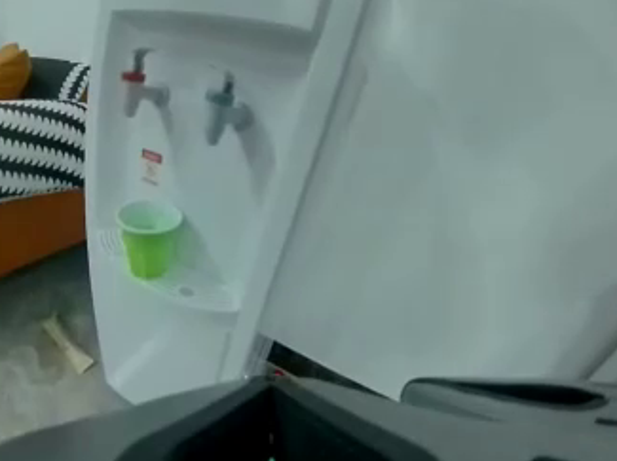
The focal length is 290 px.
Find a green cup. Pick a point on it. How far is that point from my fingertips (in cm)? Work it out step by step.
Where the fingertips would meet: pixel (292, 369), depth ≈ 11.0 cm
Green cup: pixel (149, 239), depth ≈ 29.0 cm
Ahead = object depth - fingertip depth = 29.0 - 11.0 = 18.0 cm
Right of the fingertips ≈ -13.9 cm
Down from the fingertips ≈ -5.1 cm
Distance = sqrt(ahead^2 + right^2 + down^2) = sqrt(18.0^2 + (-13.9)^2 + (-5.1)^2) = 23.3 cm
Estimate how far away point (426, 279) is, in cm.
53.7
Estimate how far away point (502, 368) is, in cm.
52.6
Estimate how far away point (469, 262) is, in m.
0.491
